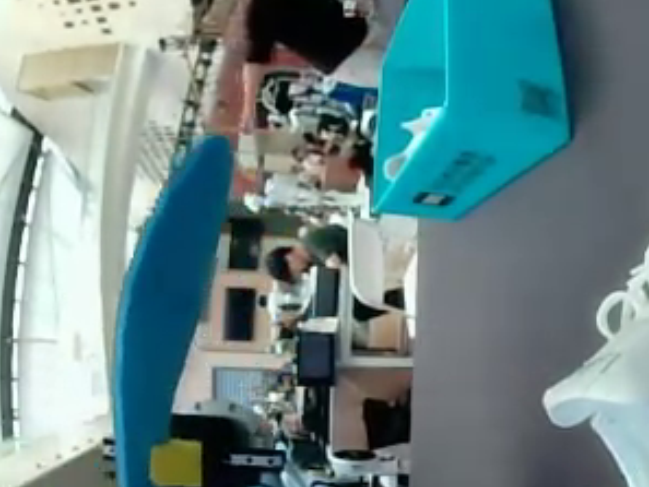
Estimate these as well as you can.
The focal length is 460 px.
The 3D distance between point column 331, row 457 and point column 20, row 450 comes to 6.72 m.
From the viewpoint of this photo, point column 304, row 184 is 5.40 m away.
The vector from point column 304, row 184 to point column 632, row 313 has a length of 5.27 m.
